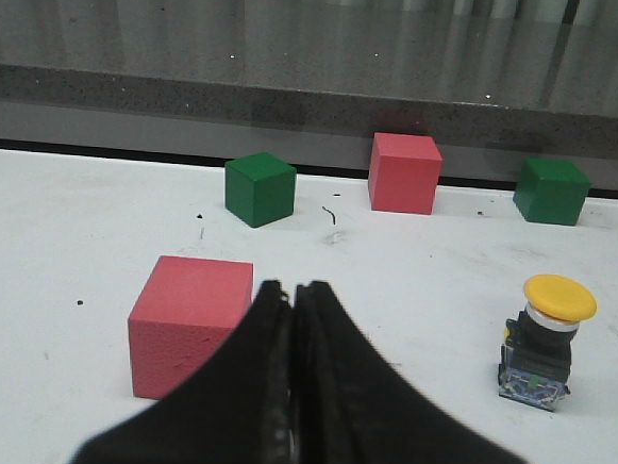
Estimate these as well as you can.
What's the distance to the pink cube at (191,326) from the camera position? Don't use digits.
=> Twenty-seven centimetres.
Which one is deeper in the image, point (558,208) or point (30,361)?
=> Point (558,208).
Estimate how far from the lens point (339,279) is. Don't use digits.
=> Forty-two centimetres.
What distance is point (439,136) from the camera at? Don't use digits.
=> Fifty-five centimetres.
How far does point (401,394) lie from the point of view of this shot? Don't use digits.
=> Eight centimetres.
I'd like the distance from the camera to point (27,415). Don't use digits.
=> Twenty-nine centimetres.
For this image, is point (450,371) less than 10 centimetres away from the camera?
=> Nope.
